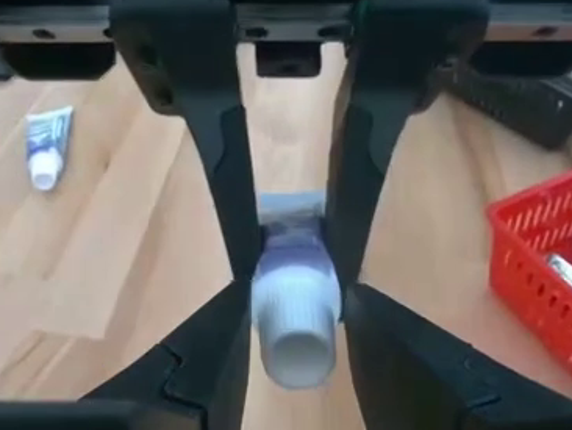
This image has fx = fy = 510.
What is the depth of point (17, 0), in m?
0.132
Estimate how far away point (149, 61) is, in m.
0.130
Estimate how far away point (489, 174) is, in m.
0.347
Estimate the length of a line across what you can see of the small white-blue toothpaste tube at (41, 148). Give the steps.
Physical size ≈ 2.6 cm
Endpoints: (27, 148), (66, 148)
Size in the image = 66 - 27 = 39 px
